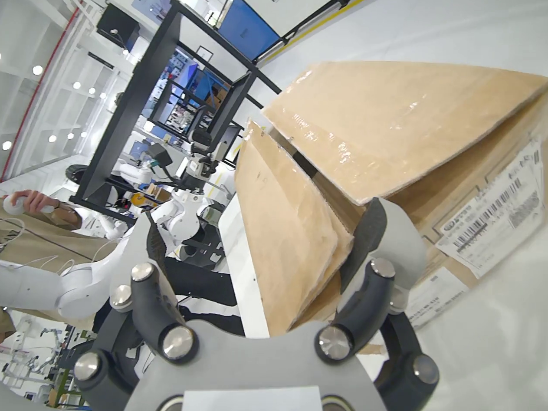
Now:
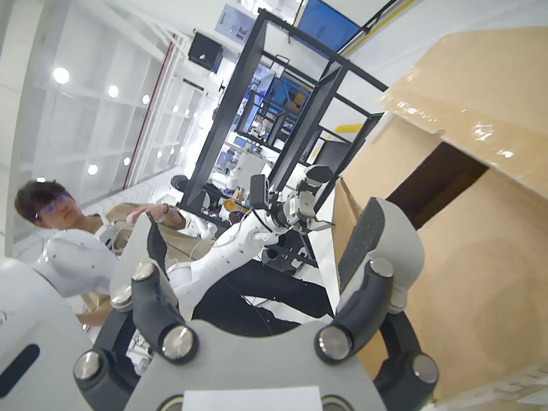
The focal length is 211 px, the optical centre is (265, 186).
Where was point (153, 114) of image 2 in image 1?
[47, 88]
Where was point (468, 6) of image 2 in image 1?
[367, 36]
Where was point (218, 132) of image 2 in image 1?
[124, 118]
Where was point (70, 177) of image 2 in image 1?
out of view
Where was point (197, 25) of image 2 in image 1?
out of view
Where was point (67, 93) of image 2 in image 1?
out of view
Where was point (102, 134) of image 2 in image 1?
out of view
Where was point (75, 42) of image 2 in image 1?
out of view
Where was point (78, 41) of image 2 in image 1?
out of view
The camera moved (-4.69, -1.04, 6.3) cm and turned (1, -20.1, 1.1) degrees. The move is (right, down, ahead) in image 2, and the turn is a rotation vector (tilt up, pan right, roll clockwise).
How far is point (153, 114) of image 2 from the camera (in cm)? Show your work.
In image 1: (47, 88)
Lens distortion: too large to triangulate
Estimated depth ~ 533.4 cm
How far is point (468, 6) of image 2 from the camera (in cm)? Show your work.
In image 1: (367, 36)
Lens distortion: too large to triangulate
Estimated depth ~ 124.7 cm
